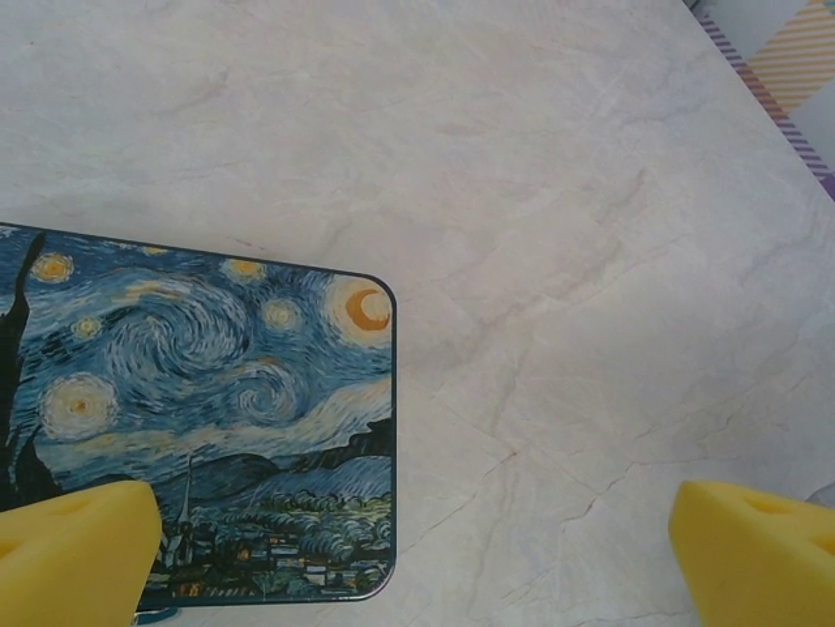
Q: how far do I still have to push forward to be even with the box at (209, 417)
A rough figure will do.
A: around 3 in
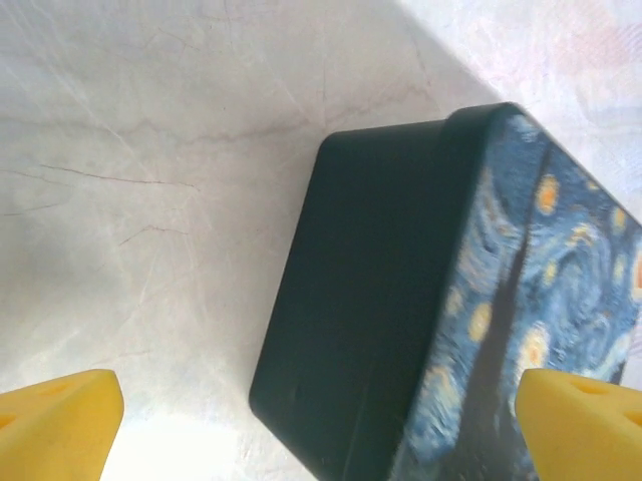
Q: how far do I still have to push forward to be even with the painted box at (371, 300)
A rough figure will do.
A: around 1 in
